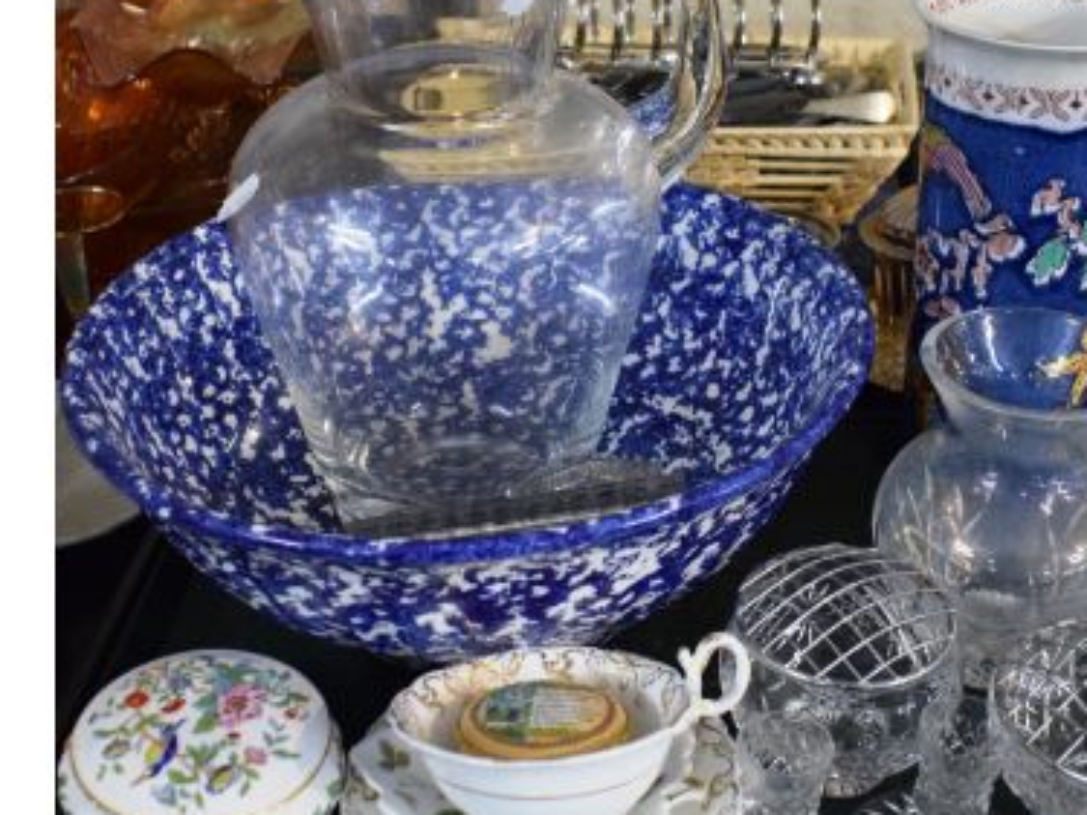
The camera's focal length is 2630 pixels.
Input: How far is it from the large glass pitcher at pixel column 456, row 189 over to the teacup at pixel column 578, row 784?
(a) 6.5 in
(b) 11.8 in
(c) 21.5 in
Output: b
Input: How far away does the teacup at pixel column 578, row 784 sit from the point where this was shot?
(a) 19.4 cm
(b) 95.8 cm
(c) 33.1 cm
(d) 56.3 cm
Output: b
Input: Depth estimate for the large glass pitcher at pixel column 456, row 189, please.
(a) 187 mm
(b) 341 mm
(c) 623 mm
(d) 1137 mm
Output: d
